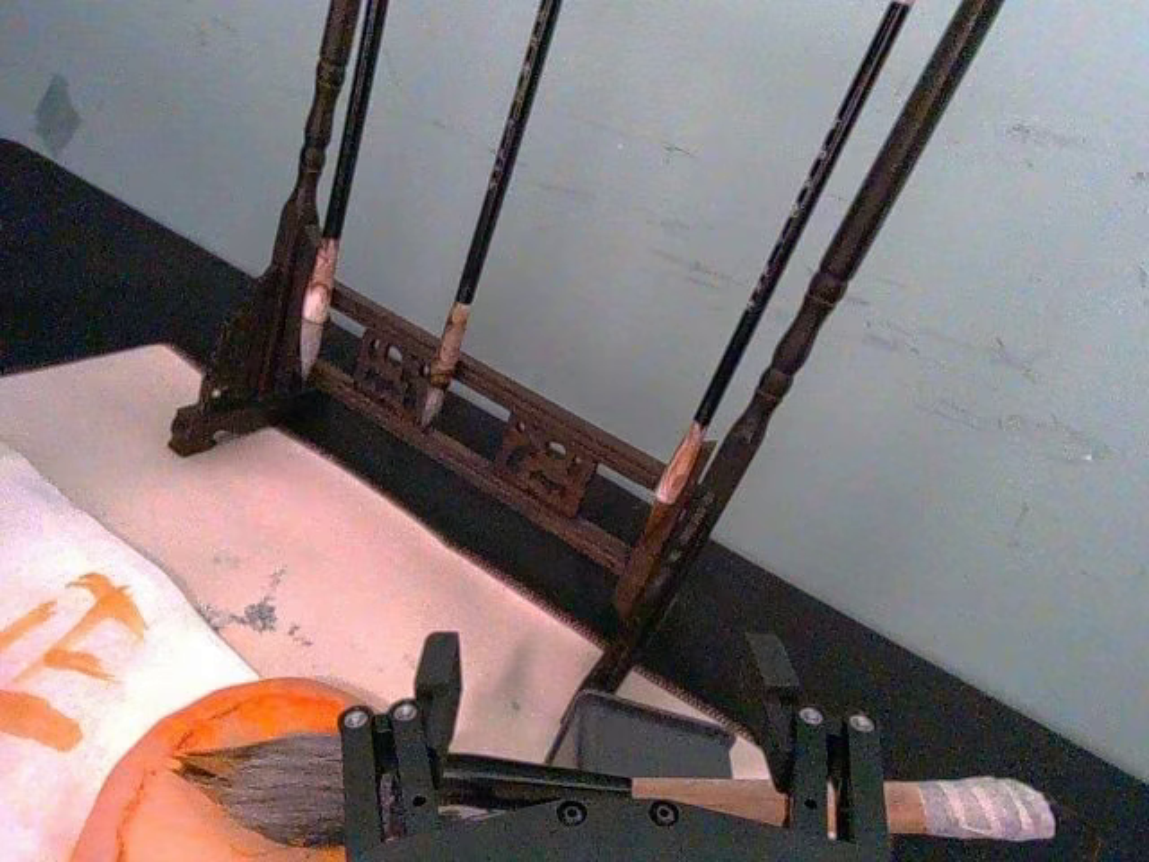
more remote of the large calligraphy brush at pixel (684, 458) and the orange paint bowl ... the large calligraphy brush
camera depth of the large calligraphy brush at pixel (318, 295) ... 35.7 cm
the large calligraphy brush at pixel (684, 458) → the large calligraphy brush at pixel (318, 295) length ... 20.3 cm
